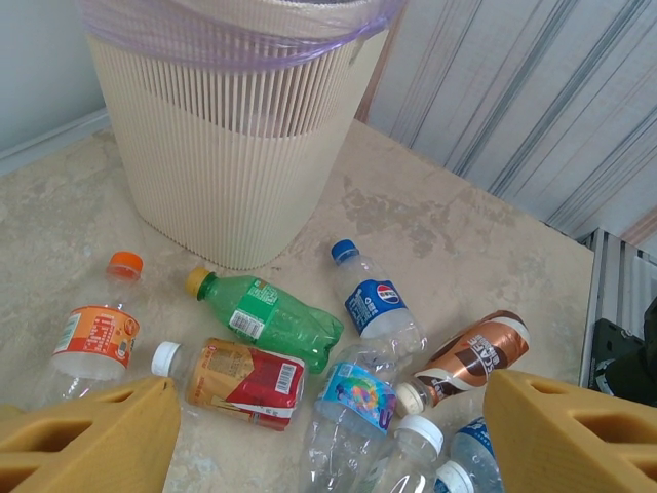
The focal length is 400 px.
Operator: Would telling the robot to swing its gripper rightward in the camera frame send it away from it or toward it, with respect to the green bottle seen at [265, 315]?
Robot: away from it
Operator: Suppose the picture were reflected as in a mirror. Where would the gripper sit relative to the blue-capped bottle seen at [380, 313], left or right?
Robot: right
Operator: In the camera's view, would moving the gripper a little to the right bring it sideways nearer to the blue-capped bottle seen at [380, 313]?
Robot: yes
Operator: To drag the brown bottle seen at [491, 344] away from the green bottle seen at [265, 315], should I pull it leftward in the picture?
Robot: no
